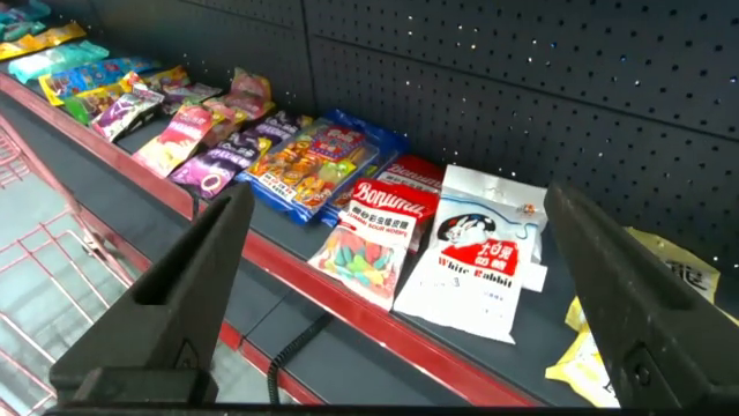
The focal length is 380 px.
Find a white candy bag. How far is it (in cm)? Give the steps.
Location: (476, 267)
Endpoints: (431, 237), (545, 273)
Size in pixels = sqrt((545 - 431)^2 + (273 - 237)^2) = 120 px
Physical size: about 14.4 cm
Depth = focal length * physical size / size in pixels = 380 * 14.4 / 120 = 45.6 cm
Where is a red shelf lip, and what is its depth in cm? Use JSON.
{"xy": [447, 368], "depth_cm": 43.2}
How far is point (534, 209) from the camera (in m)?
0.50
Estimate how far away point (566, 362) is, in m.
0.40
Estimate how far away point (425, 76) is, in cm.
58.4
